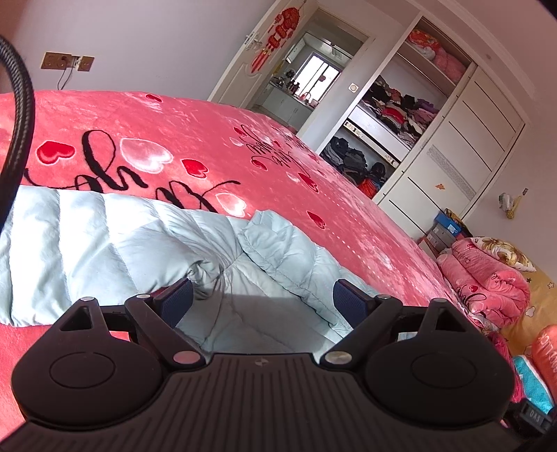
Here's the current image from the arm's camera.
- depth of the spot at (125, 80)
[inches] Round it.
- Looks like 50 in.
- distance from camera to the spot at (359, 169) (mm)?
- It's 2426 mm away.
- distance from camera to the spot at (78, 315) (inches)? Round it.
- 3 in, roughly.
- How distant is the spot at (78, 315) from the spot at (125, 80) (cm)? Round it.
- 171 cm
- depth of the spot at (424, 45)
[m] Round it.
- Somewhere near 1.71 m.
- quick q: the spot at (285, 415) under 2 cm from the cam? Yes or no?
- No
